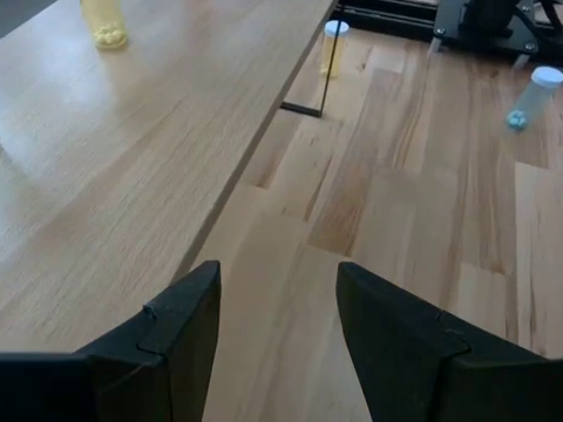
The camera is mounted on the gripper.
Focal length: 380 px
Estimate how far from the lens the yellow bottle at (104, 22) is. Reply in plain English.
Measured from the camera, the yellow bottle at (104, 22) is 23.4 cm away.
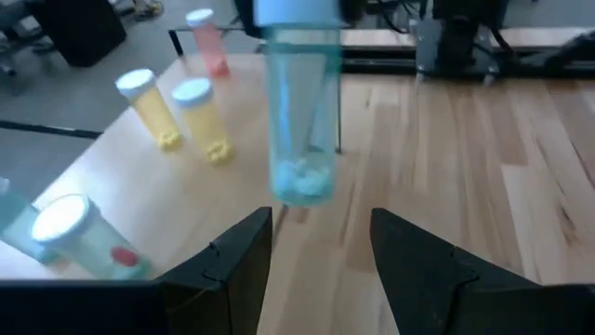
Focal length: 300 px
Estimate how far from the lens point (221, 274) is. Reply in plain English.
Measured from the camera, point (221, 274) is 6.0 cm away.
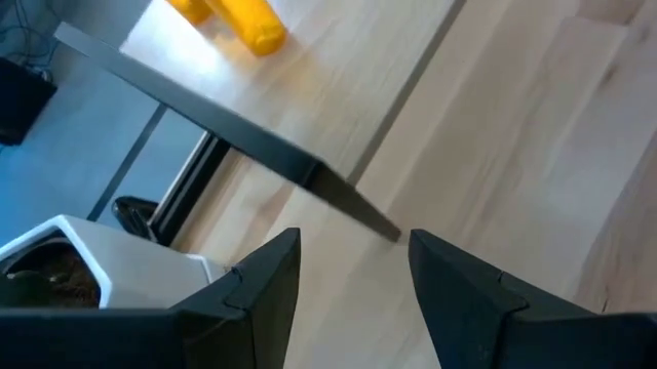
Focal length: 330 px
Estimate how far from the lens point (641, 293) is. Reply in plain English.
Measured from the camera, point (641, 293) is 21.4 cm away.
